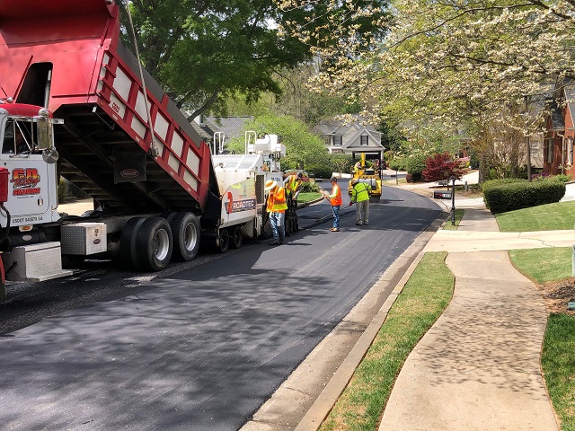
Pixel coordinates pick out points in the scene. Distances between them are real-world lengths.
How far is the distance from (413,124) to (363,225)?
12.7ft

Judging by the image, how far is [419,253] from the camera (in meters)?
13.9

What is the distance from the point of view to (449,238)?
53.6 feet

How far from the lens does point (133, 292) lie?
9.56m

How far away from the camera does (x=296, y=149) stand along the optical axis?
1651 inches

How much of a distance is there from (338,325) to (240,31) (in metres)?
16.4

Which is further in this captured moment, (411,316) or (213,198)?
(213,198)

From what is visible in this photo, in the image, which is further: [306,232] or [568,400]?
[306,232]

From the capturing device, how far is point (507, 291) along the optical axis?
936cm

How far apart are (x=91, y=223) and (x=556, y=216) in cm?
1401

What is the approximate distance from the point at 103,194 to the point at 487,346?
28.1 feet

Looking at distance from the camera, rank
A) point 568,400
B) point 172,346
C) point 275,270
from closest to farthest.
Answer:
point 568,400 → point 172,346 → point 275,270

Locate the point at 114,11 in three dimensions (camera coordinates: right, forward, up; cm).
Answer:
(-267, 948, 315)

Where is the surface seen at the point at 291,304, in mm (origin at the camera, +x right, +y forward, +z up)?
(58, 8820, -1282)

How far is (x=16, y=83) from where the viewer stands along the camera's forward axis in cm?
930

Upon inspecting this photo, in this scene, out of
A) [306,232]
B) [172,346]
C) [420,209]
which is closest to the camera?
[172,346]

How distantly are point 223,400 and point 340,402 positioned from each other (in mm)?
991

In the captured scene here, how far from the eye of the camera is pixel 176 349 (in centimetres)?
658

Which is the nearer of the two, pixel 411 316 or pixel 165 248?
pixel 411 316

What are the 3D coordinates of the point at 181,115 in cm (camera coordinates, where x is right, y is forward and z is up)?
(-205, 1187, 193)

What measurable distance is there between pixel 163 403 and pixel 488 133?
100ft

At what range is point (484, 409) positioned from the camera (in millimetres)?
4820

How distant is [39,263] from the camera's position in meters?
8.75
